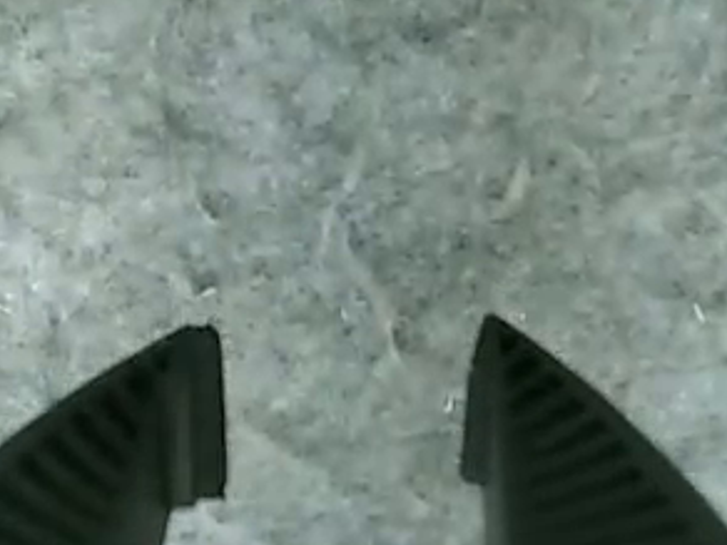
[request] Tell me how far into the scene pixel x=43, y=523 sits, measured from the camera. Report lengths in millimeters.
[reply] About 102 millimeters
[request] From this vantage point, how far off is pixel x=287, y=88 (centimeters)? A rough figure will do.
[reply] About 17 centimeters
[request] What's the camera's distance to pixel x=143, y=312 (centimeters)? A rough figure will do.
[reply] About 19 centimeters
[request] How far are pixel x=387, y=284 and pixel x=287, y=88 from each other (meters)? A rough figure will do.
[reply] About 0.04 meters
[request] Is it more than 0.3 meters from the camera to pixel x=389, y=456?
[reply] No
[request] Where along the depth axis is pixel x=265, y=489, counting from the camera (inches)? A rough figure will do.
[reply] About 8 inches
